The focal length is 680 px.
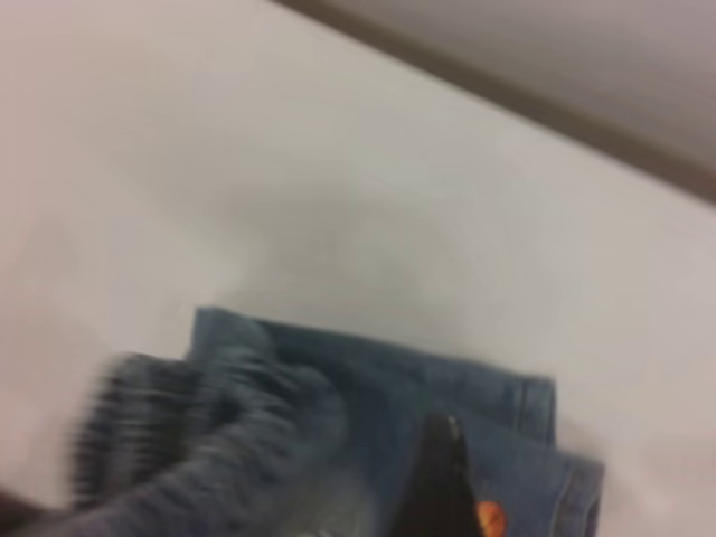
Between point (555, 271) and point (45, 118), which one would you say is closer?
point (555, 271)

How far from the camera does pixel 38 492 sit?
50.1 cm

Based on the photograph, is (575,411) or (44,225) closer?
(575,411)

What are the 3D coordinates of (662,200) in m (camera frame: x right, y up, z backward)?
(0.194, 0.046, -0.429)

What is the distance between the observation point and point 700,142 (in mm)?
458

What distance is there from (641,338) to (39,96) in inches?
20.87

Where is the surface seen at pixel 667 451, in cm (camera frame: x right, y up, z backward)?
(17.8, -10.0, -38.8)

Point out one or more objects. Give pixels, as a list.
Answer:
- leg hem (526,414)

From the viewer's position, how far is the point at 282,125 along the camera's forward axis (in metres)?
0.53

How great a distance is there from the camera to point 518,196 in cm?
45.5

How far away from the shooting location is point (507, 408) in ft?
1.36

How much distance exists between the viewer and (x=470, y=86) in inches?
20.26

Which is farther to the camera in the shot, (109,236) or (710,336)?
(109,236)

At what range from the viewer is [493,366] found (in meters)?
0.43

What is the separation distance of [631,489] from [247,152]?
35.1cm

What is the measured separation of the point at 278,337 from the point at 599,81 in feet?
0.93

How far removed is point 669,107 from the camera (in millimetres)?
454

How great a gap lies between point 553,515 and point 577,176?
21.2 cm
